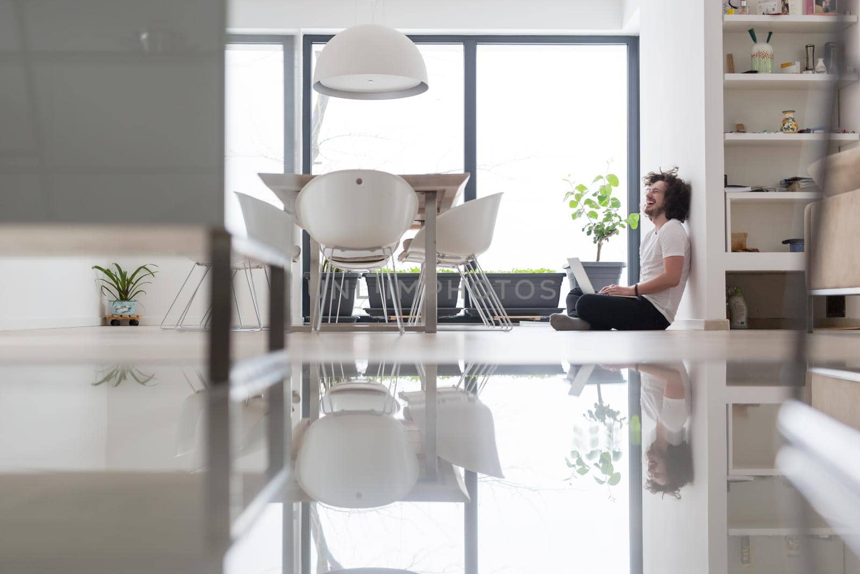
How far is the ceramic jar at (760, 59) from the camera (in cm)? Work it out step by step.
Opposite edges: (762, 42), (762, 73)
Actual size ≈ 18.4 cm
Size in pixels = 73 - 42 = 31 px
Focal length ≈ 680 px
Depth = focal length · actual size / size in pixels = 680 · 18.4 / 31 = 403.6 cm
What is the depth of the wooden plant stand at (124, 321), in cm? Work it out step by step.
Opposite edges: (103, 320), (140, 320)
Actual size ≈ 26.5 cm
Size in pixels = 140 - 103 = 37 px
Depth = focal length · actual size / size in pixels = 680 · 26.5 / 37 = 487.0 cm
